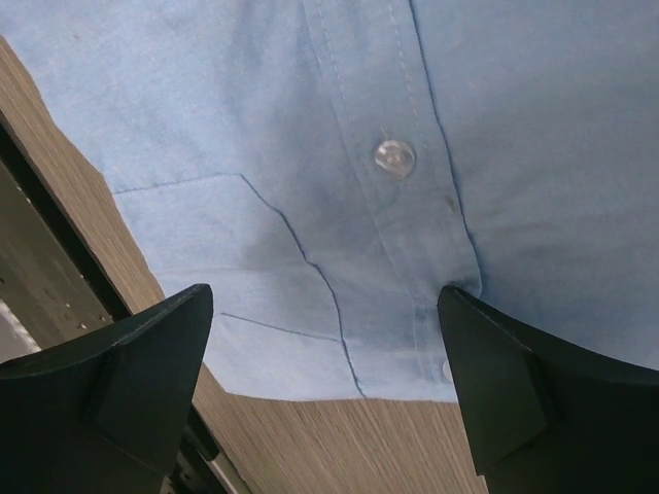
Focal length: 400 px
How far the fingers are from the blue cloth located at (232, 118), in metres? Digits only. 0.070
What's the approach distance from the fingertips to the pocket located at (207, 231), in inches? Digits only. 1.2
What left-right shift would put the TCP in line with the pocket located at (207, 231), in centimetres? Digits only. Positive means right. -4.9
